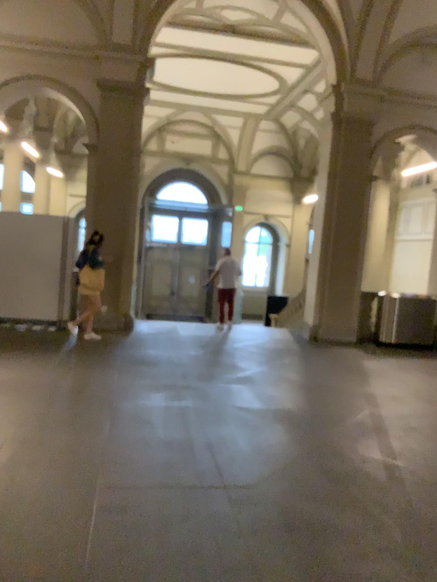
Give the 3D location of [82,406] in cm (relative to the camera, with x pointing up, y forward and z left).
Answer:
(-106, 445, 124)

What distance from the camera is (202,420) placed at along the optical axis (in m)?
4.38

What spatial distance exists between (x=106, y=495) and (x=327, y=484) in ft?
4.82

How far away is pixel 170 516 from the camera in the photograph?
2.81 m

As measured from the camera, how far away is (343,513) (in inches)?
117

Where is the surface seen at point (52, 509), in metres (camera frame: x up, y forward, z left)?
(-1.24, 2.78, 0.94)

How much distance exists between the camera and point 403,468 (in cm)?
371

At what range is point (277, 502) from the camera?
305 centimetres

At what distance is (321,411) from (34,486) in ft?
9.34

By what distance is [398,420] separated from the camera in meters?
4.80

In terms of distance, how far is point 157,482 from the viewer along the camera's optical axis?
319 centimetres

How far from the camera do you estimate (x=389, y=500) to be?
3.20m

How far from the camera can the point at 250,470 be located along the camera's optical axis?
11.4 feet

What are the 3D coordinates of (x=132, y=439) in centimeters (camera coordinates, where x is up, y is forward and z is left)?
(-117, 386, 68)
